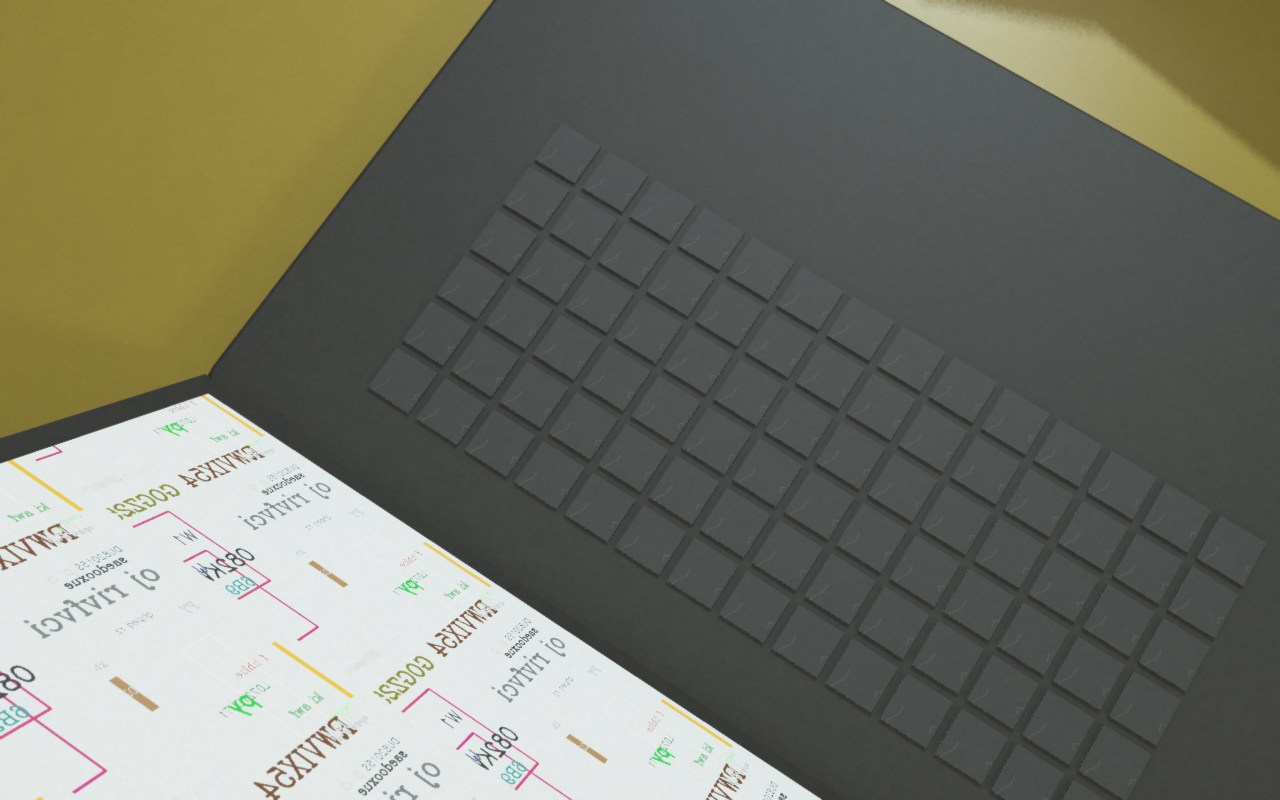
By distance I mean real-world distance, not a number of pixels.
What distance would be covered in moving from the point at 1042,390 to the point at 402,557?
0.682 feet

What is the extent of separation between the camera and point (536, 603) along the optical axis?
1.463ft

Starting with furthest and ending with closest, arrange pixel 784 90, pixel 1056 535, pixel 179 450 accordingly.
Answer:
pixel 784 90
pixel 1056 535
pixel 179 450

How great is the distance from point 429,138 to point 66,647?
0.748ft

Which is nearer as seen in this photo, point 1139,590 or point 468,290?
point 1139,590

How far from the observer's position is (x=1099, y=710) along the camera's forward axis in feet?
1.440

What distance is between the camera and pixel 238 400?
0.468 meters

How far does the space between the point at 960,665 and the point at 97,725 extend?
0.250 metres

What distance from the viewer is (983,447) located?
461 millimetres

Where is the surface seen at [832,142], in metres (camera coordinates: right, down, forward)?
(0.065, -0.087, 0.492)

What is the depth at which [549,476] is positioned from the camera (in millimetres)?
460

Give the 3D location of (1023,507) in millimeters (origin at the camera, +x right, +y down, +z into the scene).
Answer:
(120, 34, 456)

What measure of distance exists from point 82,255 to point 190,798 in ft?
0.827

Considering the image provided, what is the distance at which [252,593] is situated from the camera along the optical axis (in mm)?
378

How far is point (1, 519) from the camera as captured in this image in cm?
35.5

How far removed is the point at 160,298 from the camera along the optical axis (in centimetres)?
49.1

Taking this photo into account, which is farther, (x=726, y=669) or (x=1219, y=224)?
(x=1219, y=224)
